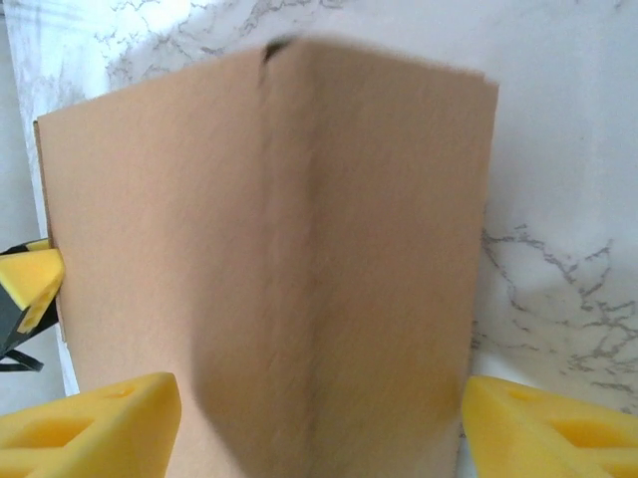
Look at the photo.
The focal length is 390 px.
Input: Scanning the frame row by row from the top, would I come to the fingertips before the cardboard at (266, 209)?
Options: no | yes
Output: no
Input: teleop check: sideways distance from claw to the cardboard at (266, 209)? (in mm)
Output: 9 mm to the left.
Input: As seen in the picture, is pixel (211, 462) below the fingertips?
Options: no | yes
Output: yes
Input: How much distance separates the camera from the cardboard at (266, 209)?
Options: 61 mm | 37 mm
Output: 61 mm
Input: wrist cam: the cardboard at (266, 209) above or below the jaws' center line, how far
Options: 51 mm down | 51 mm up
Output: 51 mm up
